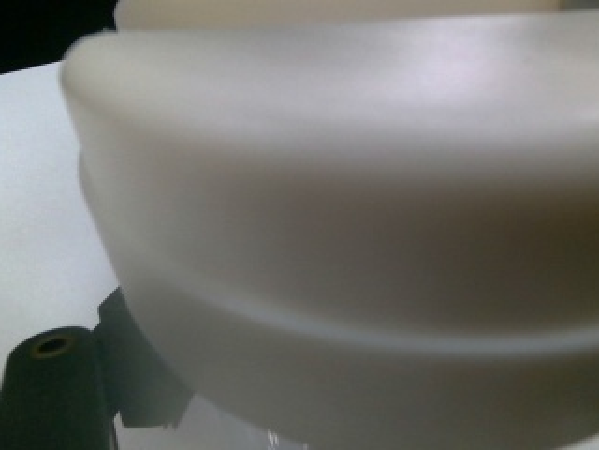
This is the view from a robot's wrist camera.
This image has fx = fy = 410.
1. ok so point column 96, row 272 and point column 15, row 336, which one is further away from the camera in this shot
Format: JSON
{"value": "point column 96, row 272"}
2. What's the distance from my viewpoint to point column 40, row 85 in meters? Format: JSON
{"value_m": 0.348}
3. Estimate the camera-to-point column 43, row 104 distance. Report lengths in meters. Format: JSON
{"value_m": 0.318}
